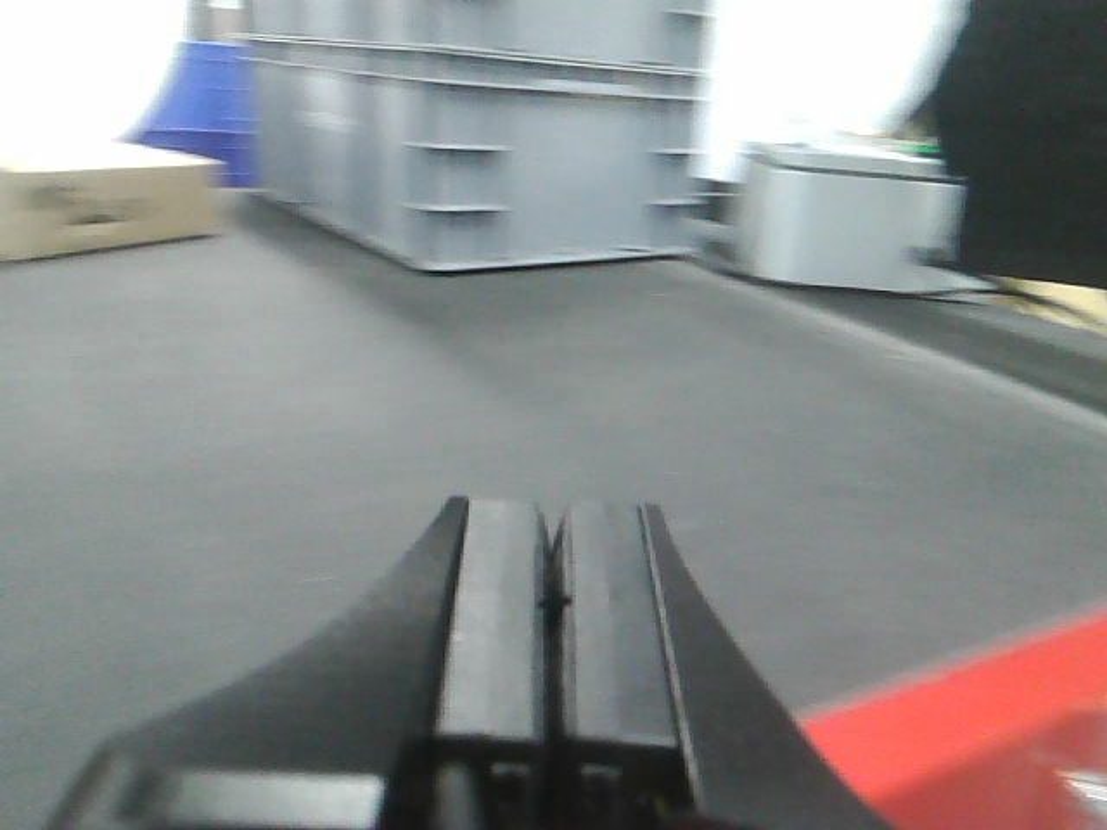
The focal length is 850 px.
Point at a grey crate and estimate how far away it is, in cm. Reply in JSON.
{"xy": [455, 159], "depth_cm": 93.4}
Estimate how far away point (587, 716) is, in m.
0.070
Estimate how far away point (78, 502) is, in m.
0.439
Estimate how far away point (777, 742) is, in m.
0.067
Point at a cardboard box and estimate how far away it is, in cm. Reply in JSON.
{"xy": [71, 199], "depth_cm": 92.2}
